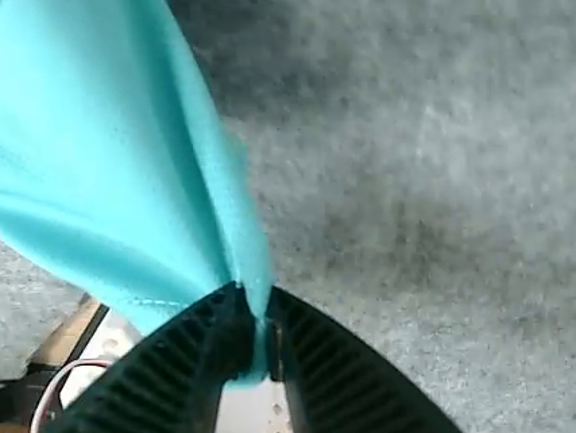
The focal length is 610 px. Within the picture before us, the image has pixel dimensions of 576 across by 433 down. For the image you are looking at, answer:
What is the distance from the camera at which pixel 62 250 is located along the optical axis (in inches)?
7.12

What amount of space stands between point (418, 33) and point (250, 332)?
95mm

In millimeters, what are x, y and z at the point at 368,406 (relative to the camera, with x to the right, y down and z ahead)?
(13, 30, 96)

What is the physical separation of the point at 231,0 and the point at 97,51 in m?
0.040

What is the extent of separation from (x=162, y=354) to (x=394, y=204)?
11.1cm

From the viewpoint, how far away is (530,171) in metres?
0.187

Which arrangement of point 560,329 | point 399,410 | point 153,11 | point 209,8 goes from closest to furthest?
point 399,410 < point 153,11 < point 209,8 < point 560,329

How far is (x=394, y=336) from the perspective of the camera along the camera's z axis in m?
0.231

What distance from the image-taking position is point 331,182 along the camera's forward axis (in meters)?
0.197

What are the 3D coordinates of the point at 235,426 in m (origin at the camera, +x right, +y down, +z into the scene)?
(-0.020, 0.082, 0.238)

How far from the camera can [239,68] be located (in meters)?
0.180

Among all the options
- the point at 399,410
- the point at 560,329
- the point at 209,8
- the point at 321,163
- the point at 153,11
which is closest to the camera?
the point at 399,410

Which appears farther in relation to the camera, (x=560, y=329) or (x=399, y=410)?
(x=560, y=329)

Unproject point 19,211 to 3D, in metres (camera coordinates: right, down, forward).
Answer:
(-0.081, -0.002, 0.187)

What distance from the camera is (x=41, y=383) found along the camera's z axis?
0.265m

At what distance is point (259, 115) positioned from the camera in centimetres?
18.7

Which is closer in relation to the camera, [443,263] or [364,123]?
[364,123]

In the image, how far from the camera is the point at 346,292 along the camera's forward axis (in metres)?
0.221

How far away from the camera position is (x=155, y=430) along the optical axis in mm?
91

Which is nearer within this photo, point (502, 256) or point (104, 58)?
point (104, 58)

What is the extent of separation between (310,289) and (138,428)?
0.440 feet

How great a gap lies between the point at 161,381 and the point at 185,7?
0.111 m
